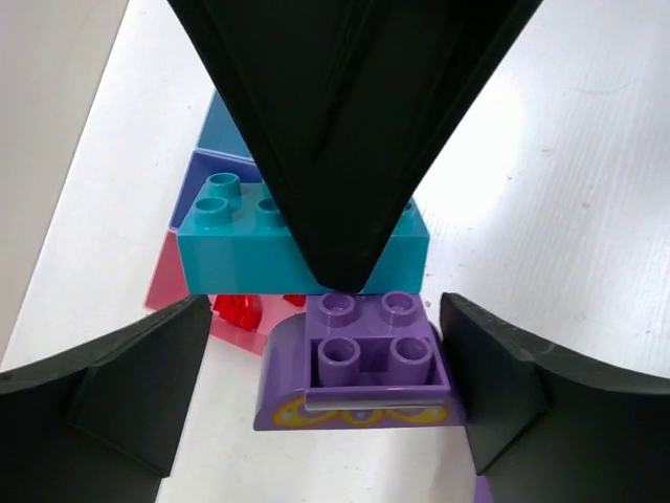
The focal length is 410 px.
What is the depth value of the purple lego seen at [357, 362]?
A) 7.5in B) 3.5in

B

Which way, and how far, should the hand shift sideways to be centered on the purple lego seen at [357, 362]?

Right by 0.4in

